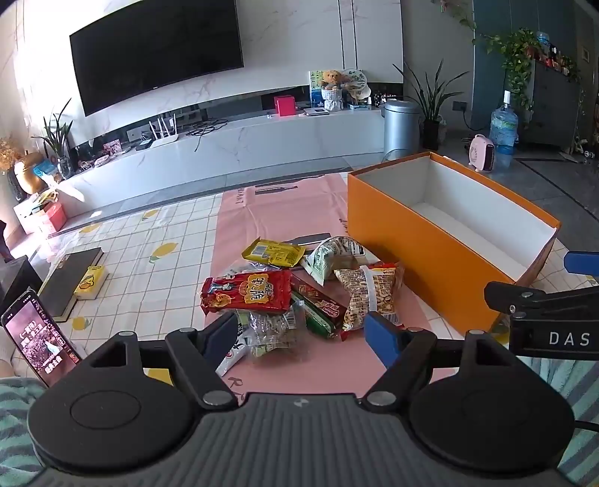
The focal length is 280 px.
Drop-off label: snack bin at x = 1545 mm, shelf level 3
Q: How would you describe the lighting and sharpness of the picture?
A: The room is brightly and evenly lit, and the picture is mostly clear.
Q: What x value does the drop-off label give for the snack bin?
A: The label gives an x value of 1545 mm for the snack bin.
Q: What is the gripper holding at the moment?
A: Nothing
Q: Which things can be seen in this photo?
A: There are packaged snacks, an open box, a phone, a television, potted plants, a water bottle, a bin, a book and parts of a black gripper device.
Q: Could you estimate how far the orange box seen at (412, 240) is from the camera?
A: Approximately 34.2 centimetres.
